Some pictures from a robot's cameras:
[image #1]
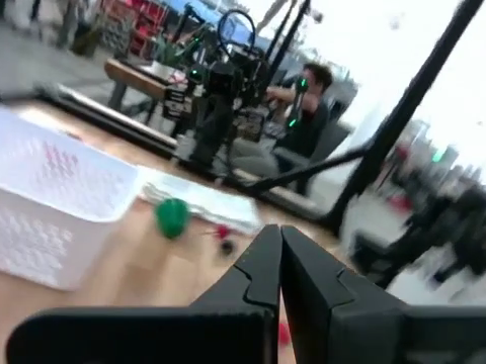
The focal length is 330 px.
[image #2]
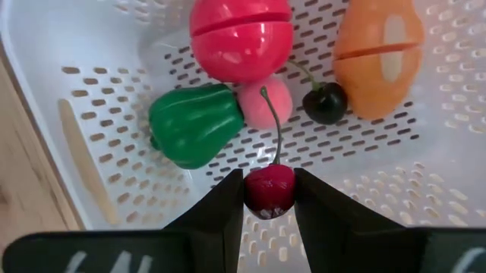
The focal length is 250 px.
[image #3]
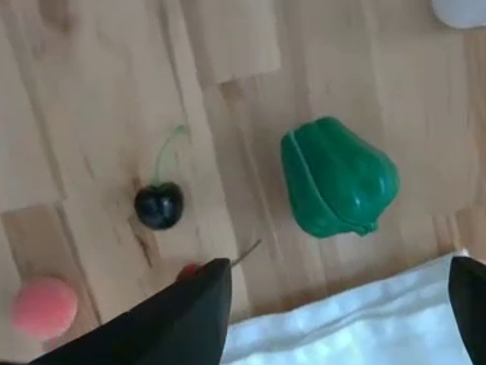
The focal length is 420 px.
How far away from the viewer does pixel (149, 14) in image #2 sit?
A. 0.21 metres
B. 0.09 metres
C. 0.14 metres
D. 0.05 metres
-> C
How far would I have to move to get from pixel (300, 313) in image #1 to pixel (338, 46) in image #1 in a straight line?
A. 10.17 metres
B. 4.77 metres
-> B
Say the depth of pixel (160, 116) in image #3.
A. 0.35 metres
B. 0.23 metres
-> B
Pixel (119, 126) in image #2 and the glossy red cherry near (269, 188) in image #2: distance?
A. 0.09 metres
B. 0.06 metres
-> A
